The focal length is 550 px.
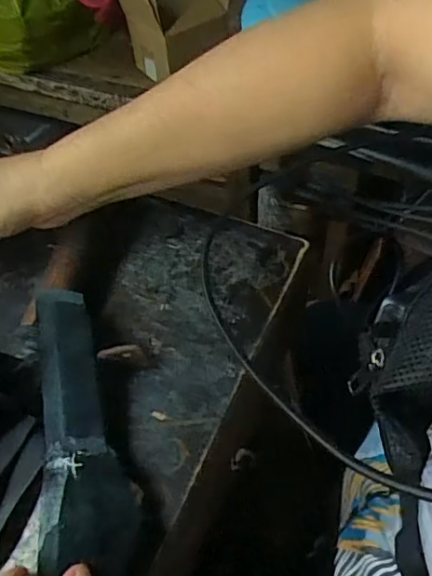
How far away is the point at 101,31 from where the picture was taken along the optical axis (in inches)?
40.35

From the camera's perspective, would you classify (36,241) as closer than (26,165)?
No

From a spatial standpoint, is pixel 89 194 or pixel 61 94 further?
pixel 61 94

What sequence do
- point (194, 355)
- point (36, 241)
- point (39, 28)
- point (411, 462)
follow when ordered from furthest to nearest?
point (39, 28)
point (36, 241)
point (194, 355)
point (411, 462)

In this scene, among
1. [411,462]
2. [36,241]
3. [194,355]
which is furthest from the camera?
[36,241]

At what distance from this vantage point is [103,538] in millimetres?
264

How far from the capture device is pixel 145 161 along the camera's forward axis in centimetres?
34.2

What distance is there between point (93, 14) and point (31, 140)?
36.6 centimetres

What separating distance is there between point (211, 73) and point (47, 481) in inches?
9.42

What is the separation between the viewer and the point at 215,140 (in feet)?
1.102

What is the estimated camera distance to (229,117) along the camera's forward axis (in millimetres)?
328

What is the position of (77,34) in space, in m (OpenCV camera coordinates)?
(-0.260, -0.477, 1.038)

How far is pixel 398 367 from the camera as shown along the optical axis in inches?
13.18

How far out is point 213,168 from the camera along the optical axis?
354mm

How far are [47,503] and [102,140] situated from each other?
208mm

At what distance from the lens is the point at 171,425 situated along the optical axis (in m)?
0.312

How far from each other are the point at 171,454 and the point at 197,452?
14 mm

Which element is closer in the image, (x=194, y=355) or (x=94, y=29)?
(x=194, y=355)

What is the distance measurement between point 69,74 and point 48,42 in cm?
6.8

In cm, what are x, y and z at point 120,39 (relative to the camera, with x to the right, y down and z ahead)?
(-17.8, -46.5, 103.0)

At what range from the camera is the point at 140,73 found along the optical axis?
3.470ft

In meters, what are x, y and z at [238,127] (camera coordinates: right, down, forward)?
(0.014, -0.097, 0.331)

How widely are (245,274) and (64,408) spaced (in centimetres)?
14.6
